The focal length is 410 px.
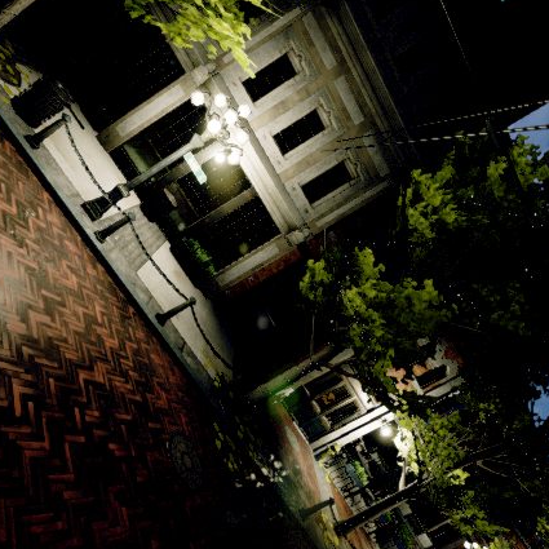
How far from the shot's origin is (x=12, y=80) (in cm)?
789

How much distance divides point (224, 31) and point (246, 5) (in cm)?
491

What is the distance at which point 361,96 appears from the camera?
1134 cm

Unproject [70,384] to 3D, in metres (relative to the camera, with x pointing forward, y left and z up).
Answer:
(4.98, 2.54, -1.37)

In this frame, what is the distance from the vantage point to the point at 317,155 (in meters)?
11.6

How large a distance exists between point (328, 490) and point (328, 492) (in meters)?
0.19

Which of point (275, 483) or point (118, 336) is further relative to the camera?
point (275, 483)

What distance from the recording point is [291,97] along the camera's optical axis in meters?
11.2

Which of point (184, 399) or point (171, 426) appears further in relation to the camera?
point (184, 399)

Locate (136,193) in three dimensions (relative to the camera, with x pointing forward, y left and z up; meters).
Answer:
(11.64, 3.97, 2.32)

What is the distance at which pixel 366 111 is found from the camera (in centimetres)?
1145

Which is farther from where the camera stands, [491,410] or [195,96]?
[491,410]

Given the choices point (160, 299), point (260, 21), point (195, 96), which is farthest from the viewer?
point (260, 21)

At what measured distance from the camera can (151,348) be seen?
762 centimetres

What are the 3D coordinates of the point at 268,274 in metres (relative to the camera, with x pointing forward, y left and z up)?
(12.91, 0.23, -0.01)

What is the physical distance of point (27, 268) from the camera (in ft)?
17.9

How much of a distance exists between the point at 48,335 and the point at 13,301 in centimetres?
59

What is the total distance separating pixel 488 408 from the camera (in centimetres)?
1195

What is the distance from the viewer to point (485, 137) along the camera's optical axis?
8.80m

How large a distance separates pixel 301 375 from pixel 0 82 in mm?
8411

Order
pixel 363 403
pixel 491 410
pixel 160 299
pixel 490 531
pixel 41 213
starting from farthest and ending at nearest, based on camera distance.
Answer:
pixel 363 403 → pixel 491 410 → pixel 490 531 → pixel 160 299 → pixel 41 213

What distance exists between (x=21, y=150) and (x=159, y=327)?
3969mm

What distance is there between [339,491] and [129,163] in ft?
43.8
